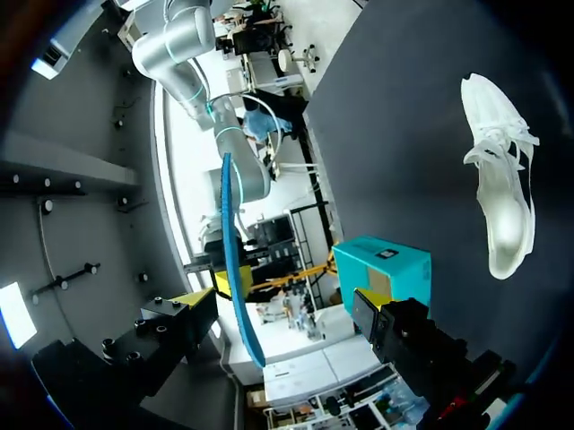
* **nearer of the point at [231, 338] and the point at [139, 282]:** point at [139, 282]
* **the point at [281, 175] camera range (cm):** 312
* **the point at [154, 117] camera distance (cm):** 238
